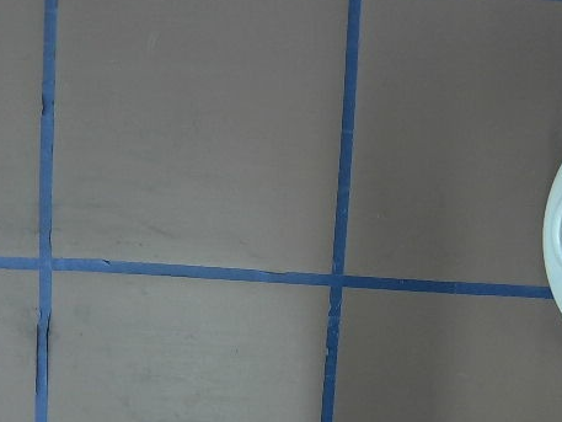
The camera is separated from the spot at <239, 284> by 46.8 centimetres.
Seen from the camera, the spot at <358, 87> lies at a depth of 45.6 centimetres.
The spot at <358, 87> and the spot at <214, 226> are 16.1 centimetres apart.
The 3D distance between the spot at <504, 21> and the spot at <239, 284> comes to 29.9 centimetres.
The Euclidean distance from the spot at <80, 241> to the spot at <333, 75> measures 24.6 centimetres.
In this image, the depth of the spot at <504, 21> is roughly 44.9 centimetres.
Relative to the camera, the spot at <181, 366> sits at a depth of 47.3 centimetres.
